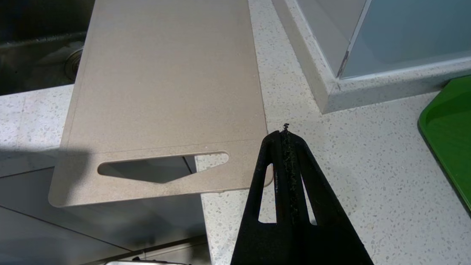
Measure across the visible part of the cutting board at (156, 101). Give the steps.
Physical size ≈ 25.0 cm
Edge pixels: (71, 101), (262, 101)
Size in pixels = 262 - 71 = 191 px
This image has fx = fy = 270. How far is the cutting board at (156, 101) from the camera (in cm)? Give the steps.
Distance from the camera = focal length × physical size / size in pixels = 270 × 25.0 / 191 = 35.3 cm
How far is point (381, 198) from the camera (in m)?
0.308
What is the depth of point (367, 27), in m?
0.262
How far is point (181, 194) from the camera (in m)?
0.303
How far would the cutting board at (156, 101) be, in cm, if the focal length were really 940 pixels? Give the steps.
Distance from the camera = focal length × physical size / size in pixels = 940 × 25.0 / 191 = 123.0 cm
